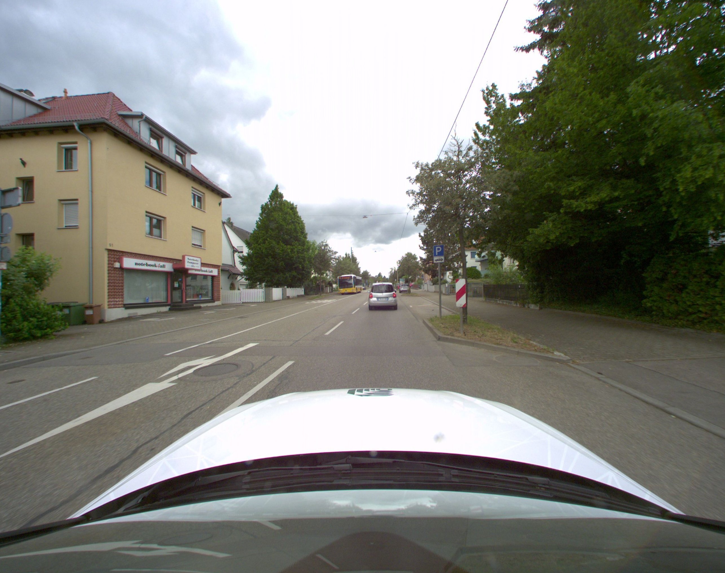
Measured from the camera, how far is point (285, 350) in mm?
6481

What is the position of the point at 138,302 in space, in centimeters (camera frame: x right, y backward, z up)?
(-1239, -1536, -90)

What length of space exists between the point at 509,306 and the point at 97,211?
20.8 metres

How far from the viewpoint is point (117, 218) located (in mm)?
13961

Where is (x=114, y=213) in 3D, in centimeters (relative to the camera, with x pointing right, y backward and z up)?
(-1234, -1376, 357)

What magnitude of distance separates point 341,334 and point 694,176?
8.06m

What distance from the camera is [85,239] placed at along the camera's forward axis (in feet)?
44.0

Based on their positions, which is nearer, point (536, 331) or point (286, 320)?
point (536, 331)

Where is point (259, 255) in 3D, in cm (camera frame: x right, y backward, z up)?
(-1046, -2803, 310)

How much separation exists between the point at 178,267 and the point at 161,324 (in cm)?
664

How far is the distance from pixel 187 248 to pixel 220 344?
14.5 metres

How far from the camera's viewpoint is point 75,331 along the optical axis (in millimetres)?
10105

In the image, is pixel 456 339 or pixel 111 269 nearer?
pixel 456 339

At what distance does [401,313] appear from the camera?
13.0m

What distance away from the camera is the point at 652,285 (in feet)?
23.6

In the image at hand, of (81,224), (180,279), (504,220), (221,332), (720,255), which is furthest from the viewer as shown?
(180,279)

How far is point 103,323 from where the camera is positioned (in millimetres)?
12928

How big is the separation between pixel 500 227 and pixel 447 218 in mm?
3949

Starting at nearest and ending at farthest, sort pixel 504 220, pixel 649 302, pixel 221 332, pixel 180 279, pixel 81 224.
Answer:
1. pixel 649 302
2. pixel 221 332
3. pixel 504 220
4. pixel 81 224
5. pixel 180 279

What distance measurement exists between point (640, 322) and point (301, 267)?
2658 cm

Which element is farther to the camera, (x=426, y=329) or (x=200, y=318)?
(x=200, y=318)

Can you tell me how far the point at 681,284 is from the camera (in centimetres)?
668

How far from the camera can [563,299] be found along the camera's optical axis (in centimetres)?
1162
